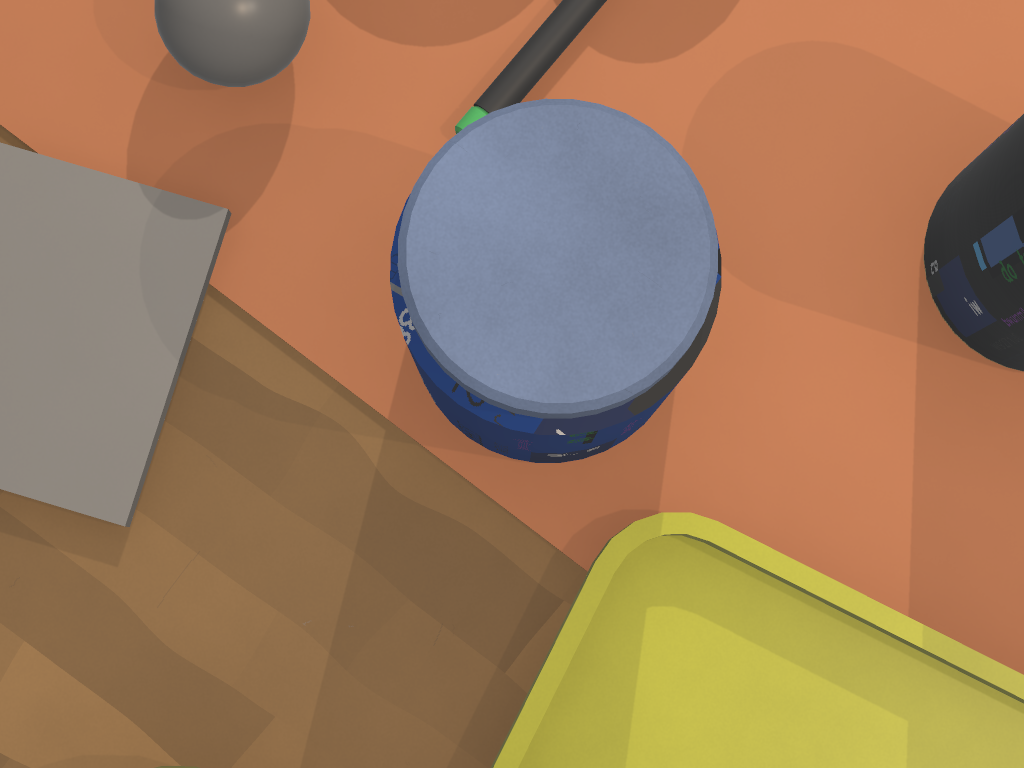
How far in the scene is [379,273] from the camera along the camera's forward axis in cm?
46.1

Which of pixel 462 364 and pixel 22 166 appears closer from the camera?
pixel 462 364

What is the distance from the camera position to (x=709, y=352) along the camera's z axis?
458 millimetres

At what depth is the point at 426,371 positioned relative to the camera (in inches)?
14.45

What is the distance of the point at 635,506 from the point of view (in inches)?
17.82

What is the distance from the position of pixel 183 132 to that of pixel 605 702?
0.663 feet

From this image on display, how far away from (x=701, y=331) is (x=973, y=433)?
0.418 ft

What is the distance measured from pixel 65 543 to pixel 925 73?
0.28m

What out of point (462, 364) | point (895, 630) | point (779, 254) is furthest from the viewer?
point (779, 254)

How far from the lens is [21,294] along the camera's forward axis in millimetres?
455

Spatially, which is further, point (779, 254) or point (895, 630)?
point (779, 254)

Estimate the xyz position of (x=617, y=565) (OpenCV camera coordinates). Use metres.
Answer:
(0.028, 0.049, 0.435)

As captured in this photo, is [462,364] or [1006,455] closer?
[462,364]

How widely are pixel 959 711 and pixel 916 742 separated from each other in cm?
1.5

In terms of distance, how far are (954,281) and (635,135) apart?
0.12 metres

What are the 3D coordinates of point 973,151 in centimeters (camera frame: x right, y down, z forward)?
(13.3, -6.7, 46.5)

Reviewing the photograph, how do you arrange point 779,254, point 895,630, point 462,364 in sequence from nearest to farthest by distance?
point 462,364
point 895,630
point 779,254

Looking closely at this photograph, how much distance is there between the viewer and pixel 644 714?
1.452 feet

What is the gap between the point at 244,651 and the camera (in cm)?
45.0

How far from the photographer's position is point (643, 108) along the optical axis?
46.7 centimetres

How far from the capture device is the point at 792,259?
461 mm

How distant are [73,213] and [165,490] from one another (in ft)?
0.27

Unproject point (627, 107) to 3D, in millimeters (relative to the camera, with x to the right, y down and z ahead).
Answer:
(33, -80, 467)
